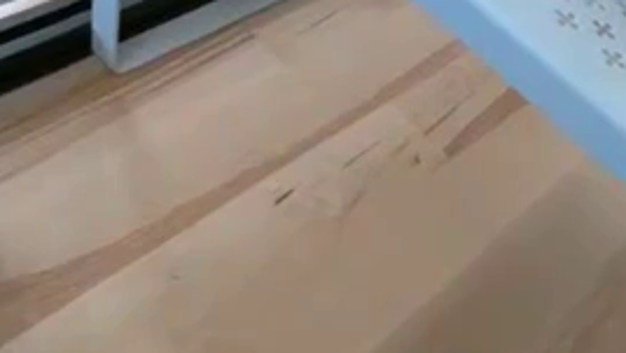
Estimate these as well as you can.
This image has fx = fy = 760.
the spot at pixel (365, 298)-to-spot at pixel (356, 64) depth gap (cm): 8.4
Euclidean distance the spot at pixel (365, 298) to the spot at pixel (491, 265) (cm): 6.6
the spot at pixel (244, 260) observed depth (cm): 31.1
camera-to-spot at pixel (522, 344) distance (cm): 31.8
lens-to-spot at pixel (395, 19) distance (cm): 42.6
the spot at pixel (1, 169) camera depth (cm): 31.1
